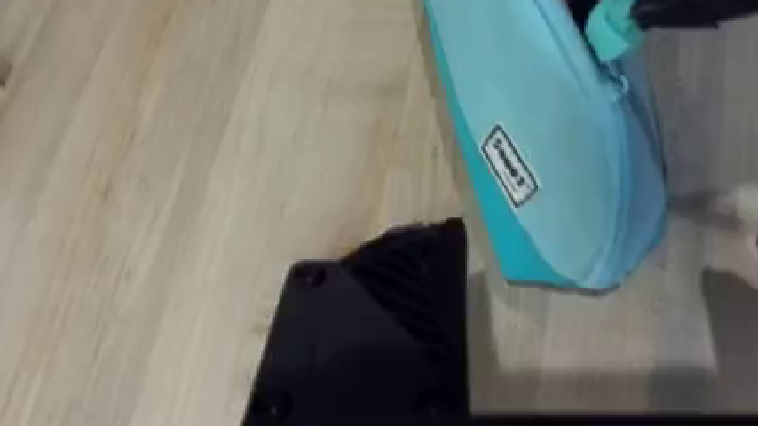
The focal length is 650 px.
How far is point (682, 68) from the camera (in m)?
0.325
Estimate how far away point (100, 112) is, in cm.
35.8
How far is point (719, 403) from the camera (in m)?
0.271
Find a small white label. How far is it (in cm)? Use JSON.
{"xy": [499, 151], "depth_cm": 27.2}
